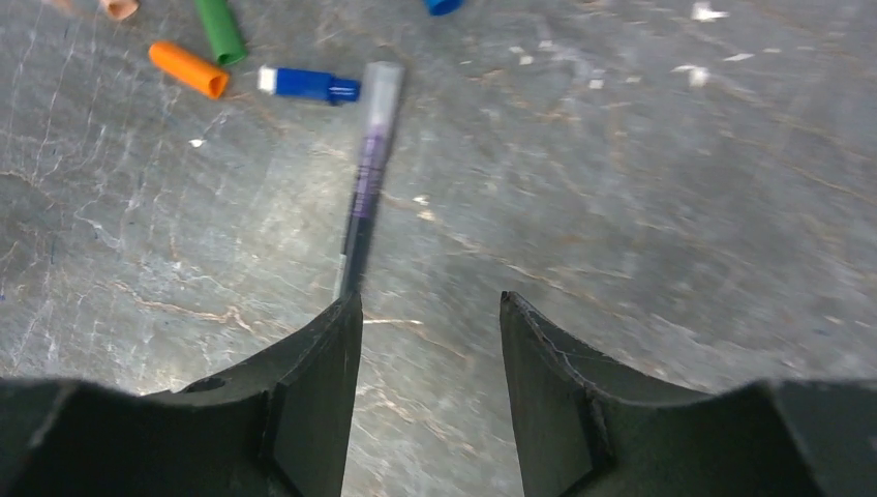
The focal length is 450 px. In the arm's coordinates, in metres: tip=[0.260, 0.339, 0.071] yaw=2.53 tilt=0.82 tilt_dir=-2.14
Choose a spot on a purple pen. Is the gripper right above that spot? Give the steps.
Purple pen: at (367, 175)
Where the gripper would land: (438, 278)
Offset right in the picture ~ -0.031 m
Offset up in the picture ~ 0.046 m
Picture right, in the arm's axes = (cos(yaw), sin(yaw)) = (cos(2.53), sin(2.53)) = (-0.819, 0.574)
Picture up, in the arm's axes = (-sin(yaw), cos(yaw)) = (-0.574, -0.819)
Move = offset right * picture right + offset up * picture up = -0.031 * (-0.819, 0.574) + 0.046 * (-0.574, -0.819) = (-0.001, -0.055) m
Goal = tip + move = (0.260, 0.339) + (-0.001, -0.055) = (0.259, 0.284) m
Length of the move = sqrt((-0.001)**2 + (-0.055)**2) = 0.055 m
Lined up (within 0.02 m)? 0.055 >= 0.02, so no
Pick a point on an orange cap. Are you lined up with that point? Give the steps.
Orange cap: at (187, 69)
Where the gripper would land: (438, 278)
Offset right in the picture ~ -0.107 m
Offset up in the picture ~ 0.092 m
Picture right, in the arm's axes = (cos(yaw), sin(yaw)) = (cos(2.53), sin(2.53)) = (-0.819, 0.574)
Picture up, in the arm's axes = (-sin(yaw), cos(yaw)) = (-0.574, -0.819)
Move = offset right * picture right + offset up * picture up = -0.107 * (-0.819, 0.574) + 0.092 * (-0.574, -0.819) = (0.035, -0.137) m
Goal = tip + move = (0.260, 0.339) + (0.035, -0.137) = (0.295, 0.202) m
Length of the move = sqrt(0.035**2 + (-0.137)**2) = 0.141 m
Lined up (within 0.02 m)? 0.141 >= 0.02, so no
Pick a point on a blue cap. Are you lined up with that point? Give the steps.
Blue cap: at (308, 84)
Where the gripper would land: (438, 278)
Offset right in the picture ~ -0.054 m
Offset up in the picture ~ 0.083 m
Picture right, in the arm's axes = (cos(yaw), sin(yaw)) = (cos(2.53), sin(2.53)) = (-0.819, 0.574)
Picture up, in the arm's axes = (-sin(yaw), cos(yaw)) = (-0.574, -0.819)
Move = offset right * picture right + offset up * picture up = -0.054 * (-0.819, 0.574) + 0.083 * (-0.574, -0.819) = (-0.003, -0.099) m
Goal = tip + move = (0.260, 0.339) + (-0.003, -0.099) = (0.257, 0.240) m
Length of the move = sqrt((-0.003)**2 + (-0.099)**2) = 0.099 m
Lined up (within 0.02 m)? 0.099 >= 0.02, so no
